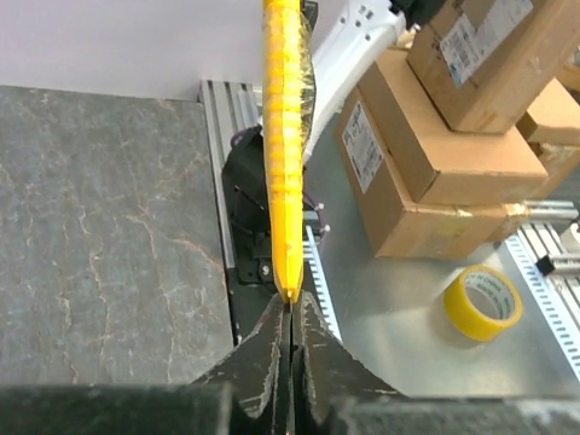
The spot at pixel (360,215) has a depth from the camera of 28in.
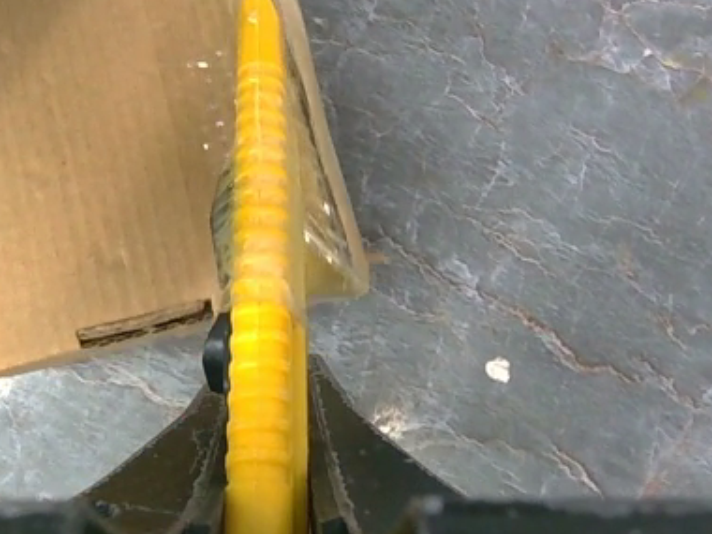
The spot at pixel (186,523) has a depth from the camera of 3in.
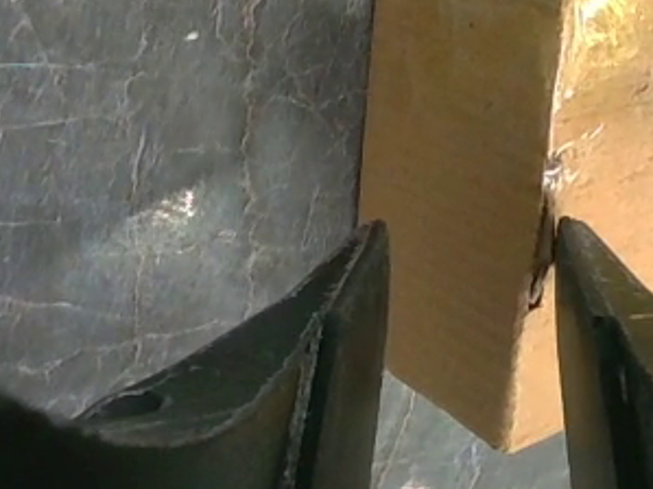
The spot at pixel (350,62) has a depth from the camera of 7in.
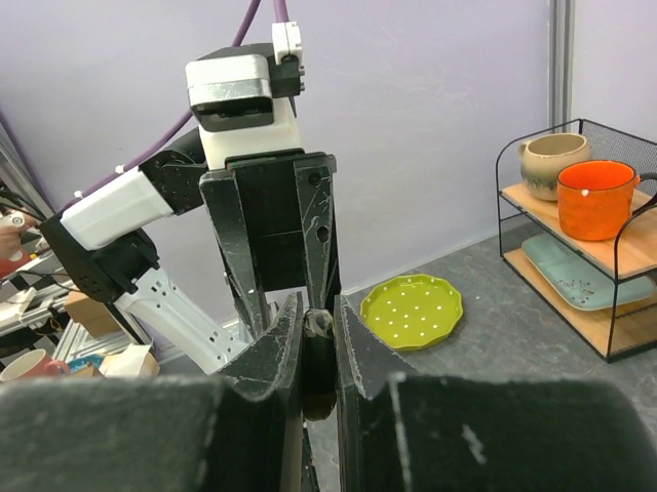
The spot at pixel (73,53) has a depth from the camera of 25in.
